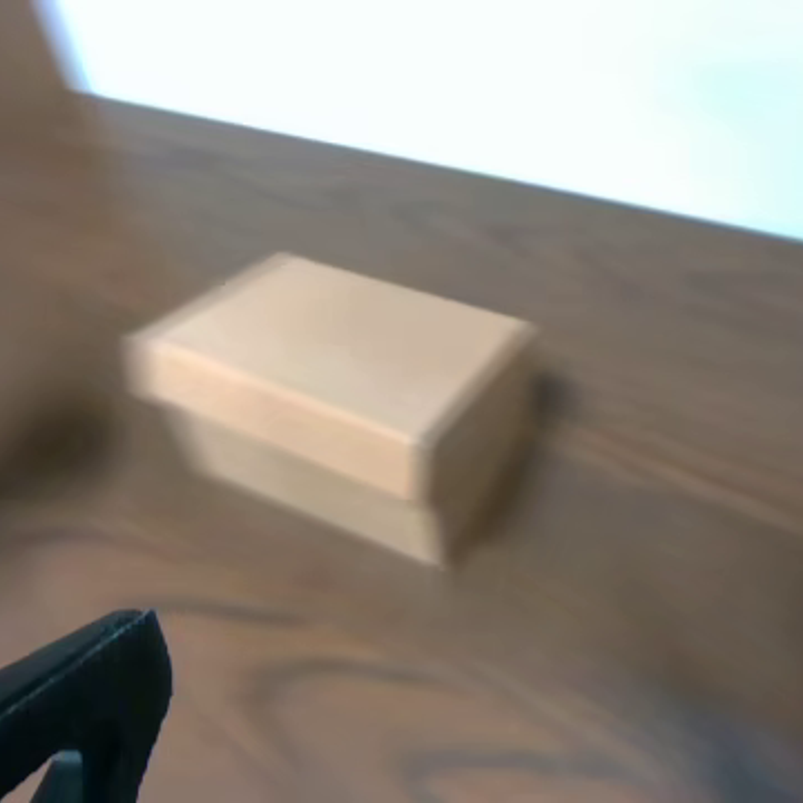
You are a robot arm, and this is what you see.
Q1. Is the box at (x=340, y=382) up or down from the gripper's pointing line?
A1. down

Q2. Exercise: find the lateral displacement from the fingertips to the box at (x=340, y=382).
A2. 9.3cm to the left

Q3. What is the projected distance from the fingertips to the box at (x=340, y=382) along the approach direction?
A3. ~29.7cm

